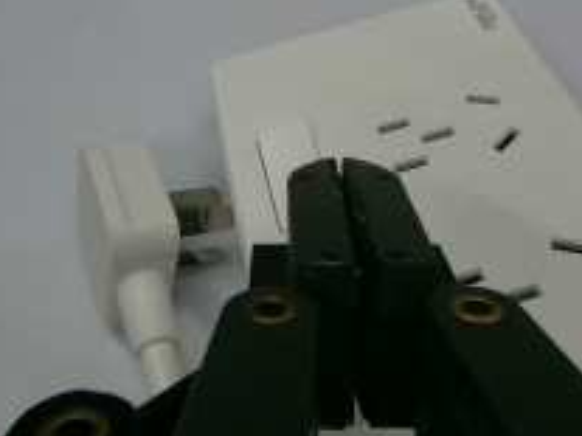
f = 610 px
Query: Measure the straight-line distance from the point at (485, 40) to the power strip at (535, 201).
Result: My estimate is 5.2 centimeters.
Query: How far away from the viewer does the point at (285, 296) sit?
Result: About 7.3 centimeters from the camera.
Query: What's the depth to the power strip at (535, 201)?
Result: The depth is 13.2 centimeters.
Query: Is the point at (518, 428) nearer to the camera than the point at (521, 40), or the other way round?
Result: the point at (518, 428)
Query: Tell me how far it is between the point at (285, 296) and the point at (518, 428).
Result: Roughly 2.9 centimeters.
